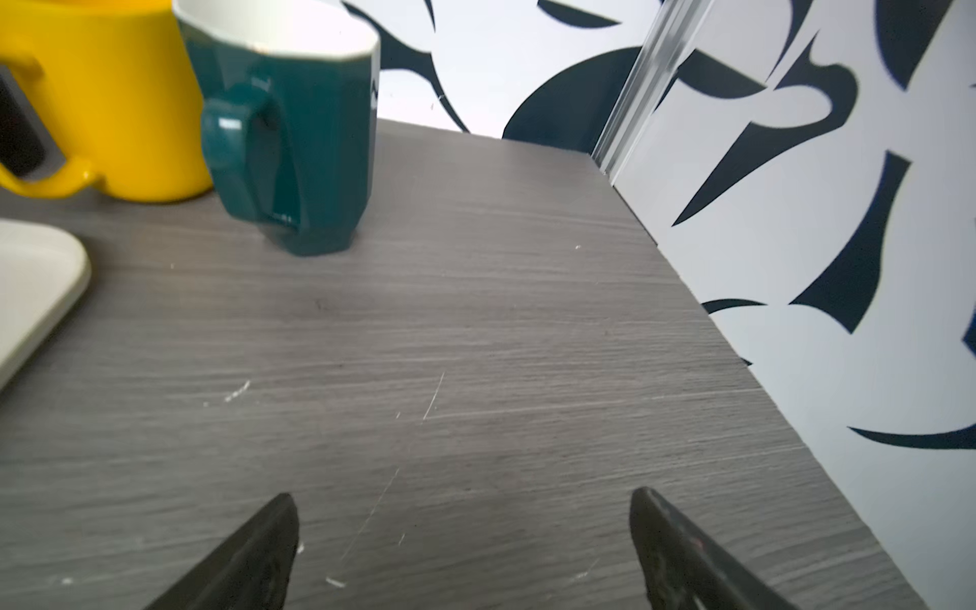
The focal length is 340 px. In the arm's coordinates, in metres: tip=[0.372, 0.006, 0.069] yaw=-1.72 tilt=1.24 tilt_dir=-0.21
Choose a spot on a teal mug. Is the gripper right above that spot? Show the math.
Teal mug: pixel (306, 132)
Where the gripper would land: (434, 553)
Gap right in the image ≈ -0.078 m
Gap up in the image ≈ 0.134 m
Image right, in the arm's axes = (cos(yaw), sin(yaw)) = (cos(-1.72), sin(-1.72)) = (-0.149, -0.989)
Image up, in the arm's axes = (-sin(yaw), cos(yaw)) = (0.989, -0.149)
Move = gap right · image right + gap up · image up = -0.078 · (-0.149, -0.989) + 0.134 · (0.989, -0.149) = (0.144, 0.057) m
New position = tip + move = (0.372, 0.006) + (0.144, 0.057) = (0.516, 0.063) m
Length of the move = √(0.144² + 0.057²) = 0.155 m
Lined up (within 0.02 m)? 0.155 ≥ 0.02, so no
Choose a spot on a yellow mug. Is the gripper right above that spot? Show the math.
Yellow mug: pixel (132, 105)
Where the gripper would land: (434, 553)
Gap right in the image ≈ -0.174 m
Gap up in the image ≈ 0.164 m
Image right, in the arm's axes = (cos(yaw), sin(yaw)) = (cos(-1.72), sin(-1.72)) = (-0.149, -0.989)
Image up, in the arm's axes = (-sin(yaw), cos(yaw)) = (0.989, -0.149)
Move = gap right · image right + gap up · image up = -0.174 · (-0.149, -0.989) + 0.164 · (0.989, -0.149) = (0.188, 0.148) m
New position = tip + move = (0.372, 0.006) + (0.188, 0.148) = (0.560, 0.154) m
Length of the move = √(0.188² + 0.148²) = 0.239 m
Lined up (within 0.02 m)? 0.239 ≥ 0.02, so no
